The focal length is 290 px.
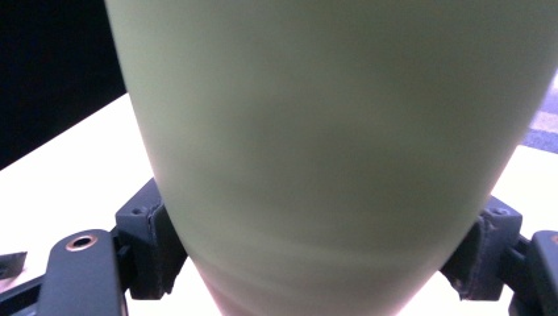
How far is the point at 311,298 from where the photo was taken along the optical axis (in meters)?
0.062

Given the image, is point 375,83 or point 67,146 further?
point 67,146

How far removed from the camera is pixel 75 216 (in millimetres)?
341

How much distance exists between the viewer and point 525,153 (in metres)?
0.360

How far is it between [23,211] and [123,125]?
6.80 inches

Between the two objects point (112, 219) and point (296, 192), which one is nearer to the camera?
point (296, 192)

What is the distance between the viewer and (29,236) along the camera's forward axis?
1.069ft

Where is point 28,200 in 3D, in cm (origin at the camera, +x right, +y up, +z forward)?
(-32.0, -5.5, 36.3)

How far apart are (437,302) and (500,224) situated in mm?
225

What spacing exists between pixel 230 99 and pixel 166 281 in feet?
0.196

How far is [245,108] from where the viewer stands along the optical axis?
0.130 ft

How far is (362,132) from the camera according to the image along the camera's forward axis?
40mm

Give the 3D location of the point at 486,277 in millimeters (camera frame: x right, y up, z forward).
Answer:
(52, -30, 71)

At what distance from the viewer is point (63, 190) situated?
1.220ft

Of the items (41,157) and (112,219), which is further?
(41,157)

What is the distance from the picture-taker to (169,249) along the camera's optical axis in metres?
0.077

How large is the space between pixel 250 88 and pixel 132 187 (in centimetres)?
37.7

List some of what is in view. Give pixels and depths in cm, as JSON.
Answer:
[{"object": "pale green bottle", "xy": [316, 144], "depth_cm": 4.1}]
